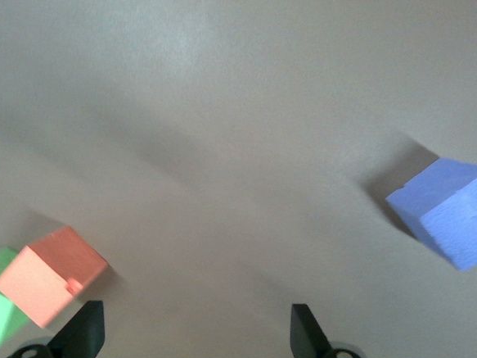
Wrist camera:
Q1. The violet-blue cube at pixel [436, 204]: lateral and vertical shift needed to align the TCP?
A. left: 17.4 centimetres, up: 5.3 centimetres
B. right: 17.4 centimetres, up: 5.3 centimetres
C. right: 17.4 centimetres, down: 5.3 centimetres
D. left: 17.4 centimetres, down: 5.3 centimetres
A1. B

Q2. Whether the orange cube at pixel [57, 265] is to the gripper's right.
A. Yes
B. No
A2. B

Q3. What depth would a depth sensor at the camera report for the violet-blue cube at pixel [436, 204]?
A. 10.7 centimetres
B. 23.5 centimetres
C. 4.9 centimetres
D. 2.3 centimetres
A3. B

